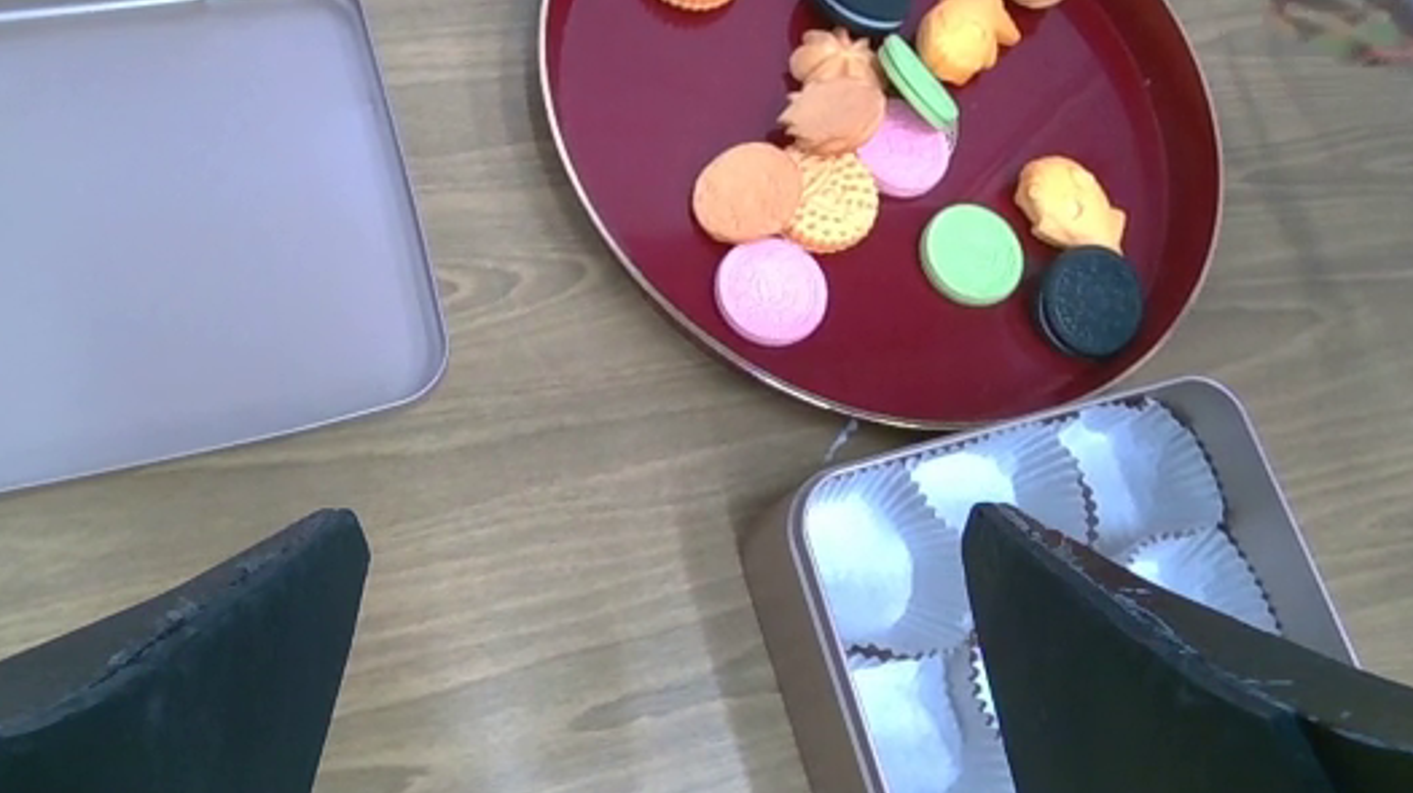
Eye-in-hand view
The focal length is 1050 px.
1. I need the 3D location of the pink cookie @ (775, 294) in the camera's coordinate frame (x right, y down, z forward). What is it in inches?
1.5, -1.7, 15.9
